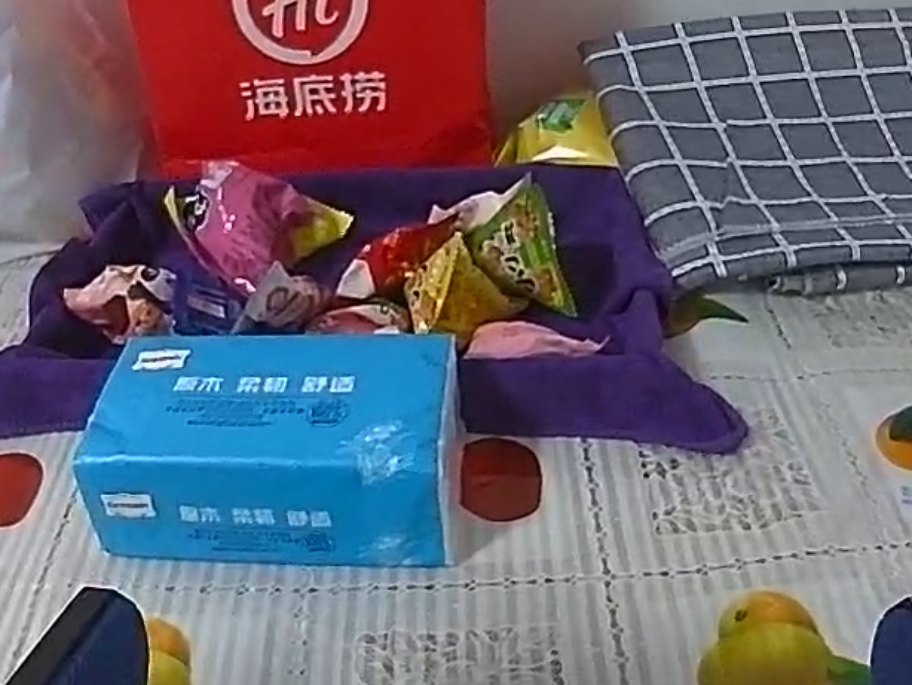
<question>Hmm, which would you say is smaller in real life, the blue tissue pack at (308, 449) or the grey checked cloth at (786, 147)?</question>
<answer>blue tissue pack</answer>
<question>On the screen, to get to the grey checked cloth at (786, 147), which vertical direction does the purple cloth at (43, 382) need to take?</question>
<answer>up</answer>
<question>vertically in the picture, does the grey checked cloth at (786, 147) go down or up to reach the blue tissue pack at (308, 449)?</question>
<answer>down</answer>
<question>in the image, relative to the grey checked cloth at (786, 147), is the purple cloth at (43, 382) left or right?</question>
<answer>left</answer>
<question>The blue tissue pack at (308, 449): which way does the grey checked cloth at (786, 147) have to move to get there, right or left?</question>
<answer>left</answer>
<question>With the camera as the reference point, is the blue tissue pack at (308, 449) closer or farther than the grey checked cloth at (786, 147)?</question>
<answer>closer</answer>
